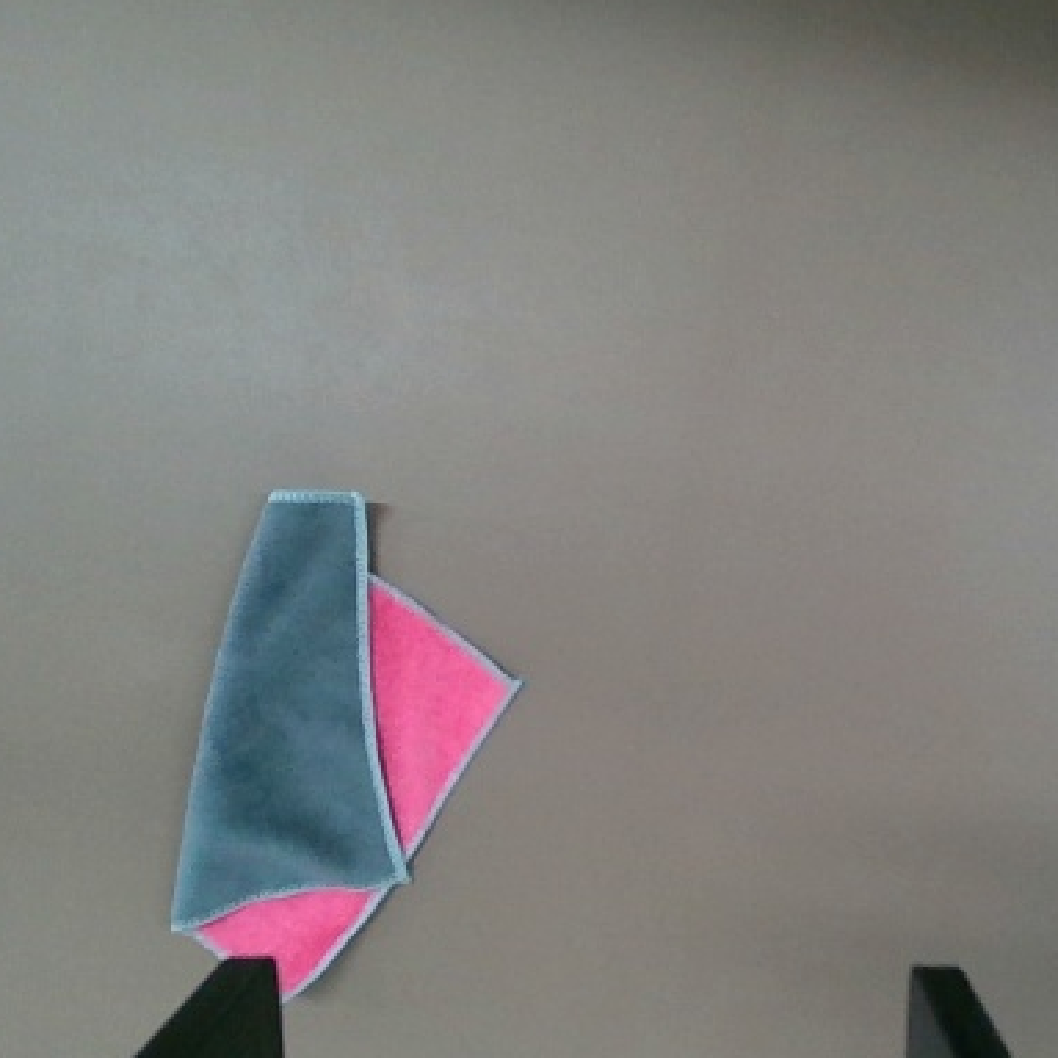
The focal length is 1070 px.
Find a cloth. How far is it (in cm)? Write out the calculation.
Position in the image: (352, 705)
Edge pixels: (196, 937), (395, 590)
Size in the image = sqrt((395 - 196)^2 + (937 - 590)^2) = 400 px
Real size: about 23.5 cm
Distance from the camera = focal length * real size / size in the image = 1070 * 23.5 / 400 = 62.9 cm
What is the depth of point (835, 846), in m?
0.607
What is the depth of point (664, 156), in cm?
57.6
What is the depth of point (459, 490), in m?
0.591
